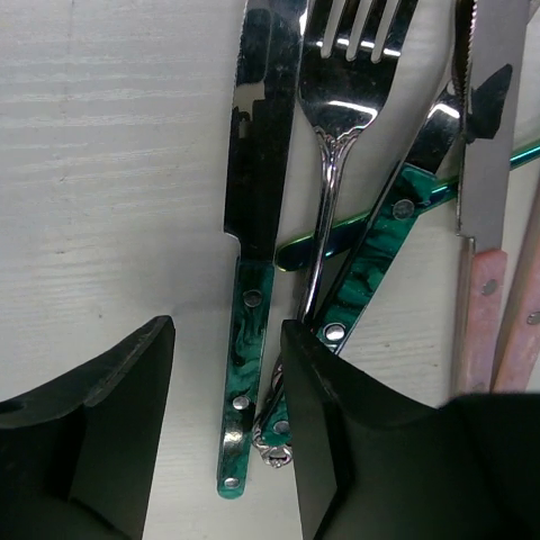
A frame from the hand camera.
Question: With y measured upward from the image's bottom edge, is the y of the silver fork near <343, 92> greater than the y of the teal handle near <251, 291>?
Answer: Yes.

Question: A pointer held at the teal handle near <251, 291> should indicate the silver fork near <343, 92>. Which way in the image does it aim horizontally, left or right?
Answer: Right.

